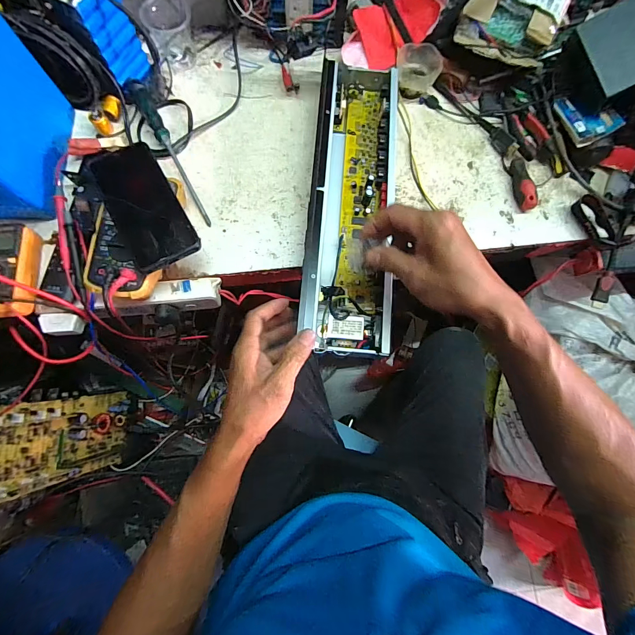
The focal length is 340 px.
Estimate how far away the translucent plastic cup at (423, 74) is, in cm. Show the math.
Edges: (419, 43), (419, 97)
True size ≈ 8.2 cm
Size in the image = 97 - 43 = 54 px
Depth = focal length * true size / size in the image = 340 * 8.2 / 54 = 51.6 cm
